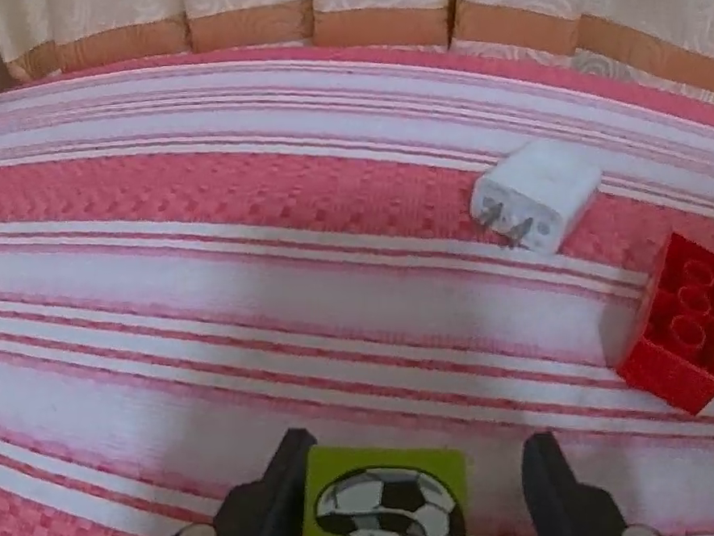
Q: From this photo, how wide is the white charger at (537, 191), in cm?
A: I'd estimate 4 cm.
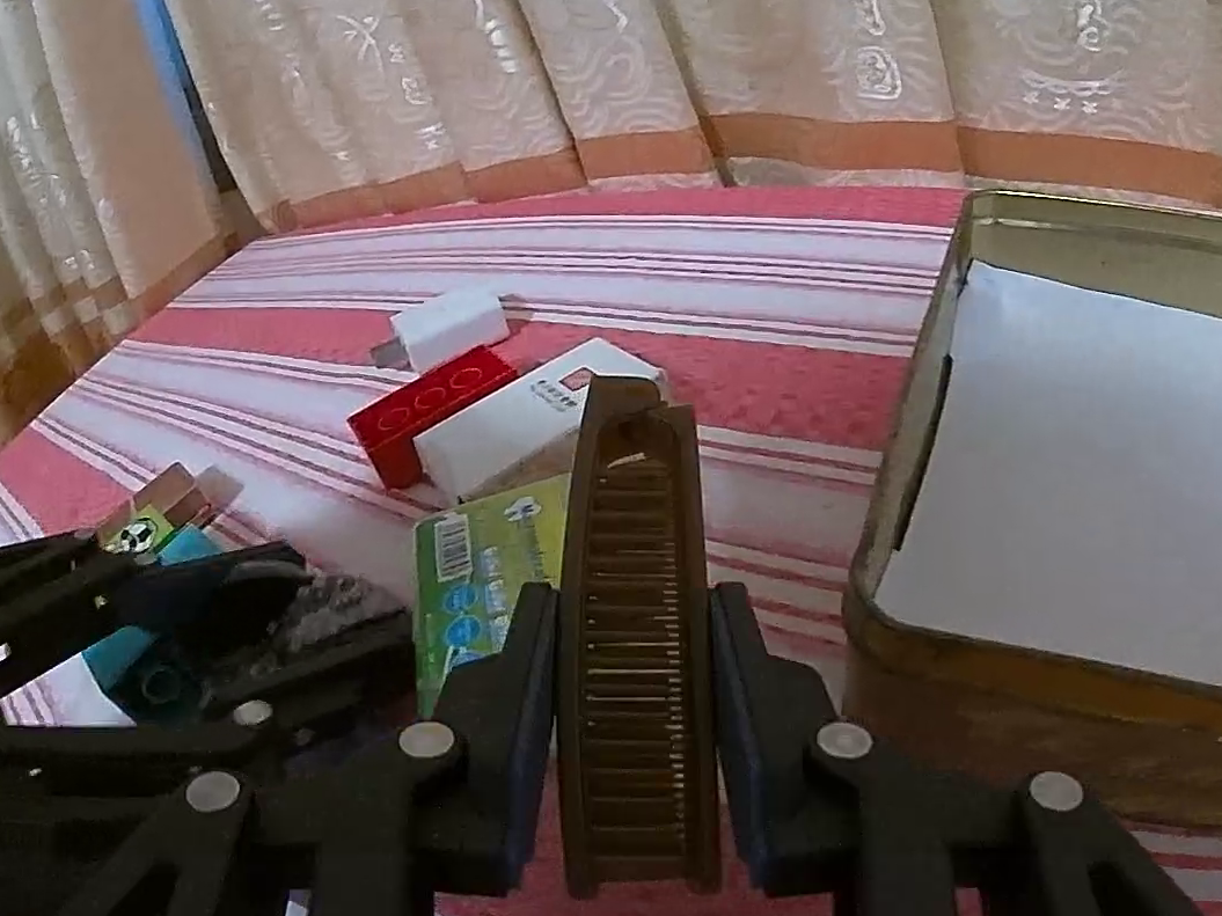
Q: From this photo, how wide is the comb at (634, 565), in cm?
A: I'd estimate 2 cm.
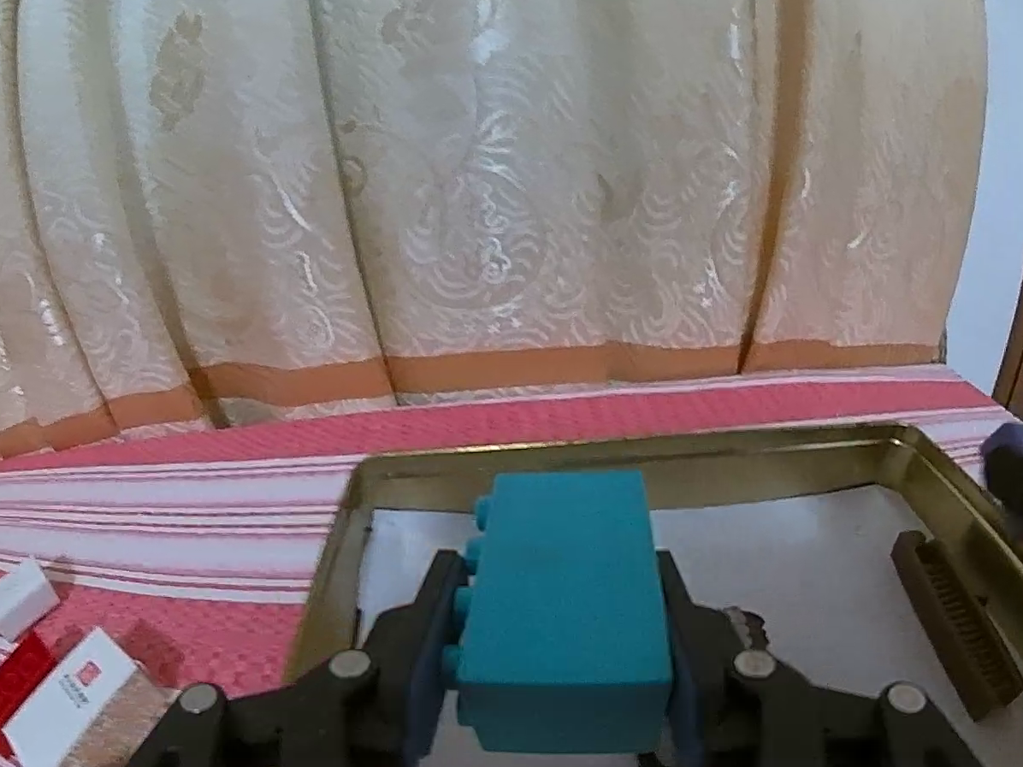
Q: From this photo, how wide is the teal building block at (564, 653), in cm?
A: I'd estimate 4 cm.
